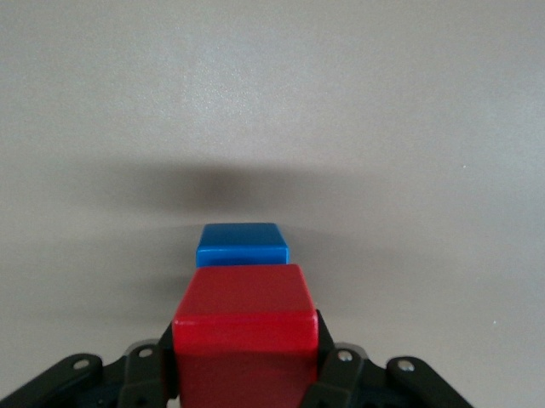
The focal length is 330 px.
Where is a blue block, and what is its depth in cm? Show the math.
Location: (243, 245)
Endpoints: (198, 245), (285, 242)
Apparent size = sqrt((285 - 198)**2 + (245 - 242)**2) = 87 px
Real size ~ 4.8 cm
Depth = focal length * real size / apparent size = 330 * 4.8 / 87 = 18.2 cm
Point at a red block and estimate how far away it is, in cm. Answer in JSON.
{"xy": [245, 340], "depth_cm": 11.9}
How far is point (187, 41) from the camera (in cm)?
19.5
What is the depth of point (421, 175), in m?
0.230
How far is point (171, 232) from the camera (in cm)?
21.6
